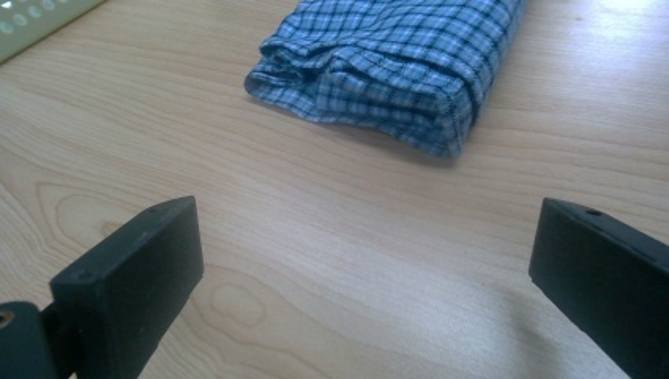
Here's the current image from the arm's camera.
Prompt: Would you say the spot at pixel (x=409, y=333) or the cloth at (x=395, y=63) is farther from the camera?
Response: The cloth at (x=395, y=63).

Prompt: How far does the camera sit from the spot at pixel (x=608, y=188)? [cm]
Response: 12.4 cm.

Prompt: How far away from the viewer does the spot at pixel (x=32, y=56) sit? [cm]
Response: 32.7 cm.

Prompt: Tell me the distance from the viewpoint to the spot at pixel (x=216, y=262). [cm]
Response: 14.1 cm.

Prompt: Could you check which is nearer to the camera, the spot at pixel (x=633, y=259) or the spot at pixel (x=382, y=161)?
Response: The spot at pixel (x=633, y=259).

